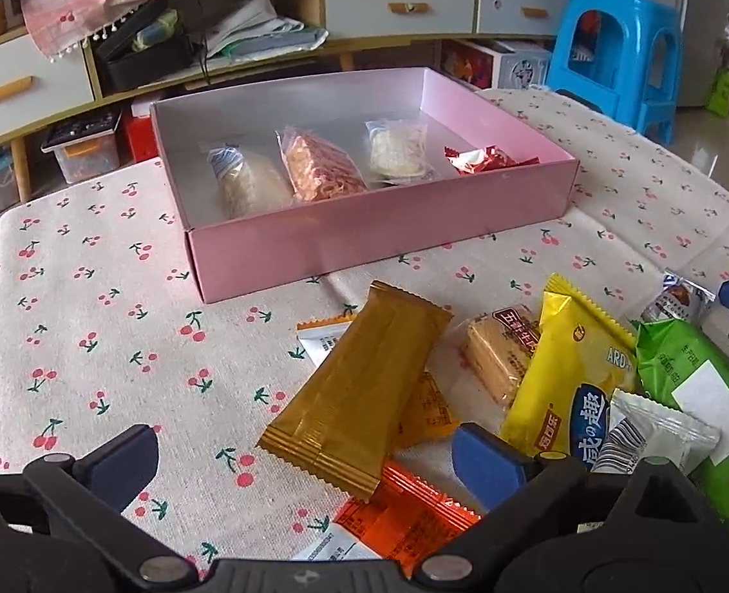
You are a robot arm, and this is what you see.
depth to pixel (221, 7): 95.6 centimetres
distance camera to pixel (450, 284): 25.6 centimetres
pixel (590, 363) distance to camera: 17.3 centimetres
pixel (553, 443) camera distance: 15.5 centimetres
